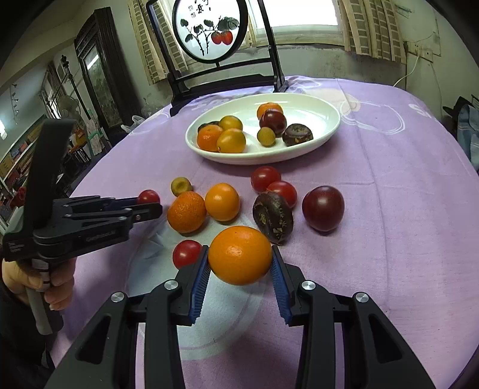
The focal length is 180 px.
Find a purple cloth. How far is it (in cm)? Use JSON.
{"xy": [389, 261], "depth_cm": 11.5}
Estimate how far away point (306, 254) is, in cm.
14.5
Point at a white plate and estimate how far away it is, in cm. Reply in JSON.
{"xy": [310, 111], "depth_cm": 29.6}
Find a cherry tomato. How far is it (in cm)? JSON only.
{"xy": [187, 250], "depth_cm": 15.0}
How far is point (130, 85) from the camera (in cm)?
115.8
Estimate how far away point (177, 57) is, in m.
0.875
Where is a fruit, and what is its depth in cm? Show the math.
Pixel: (240, 253)
Edge pixels: (208, 255), (272, 255)
Span in the image = 272 − 208 = 64 px
True span ≈ 3.8 cm
Distance from the camera = focal length × true span ÷ span in the image = 180 × 3.8 ÷ 64 = 10.7 cm
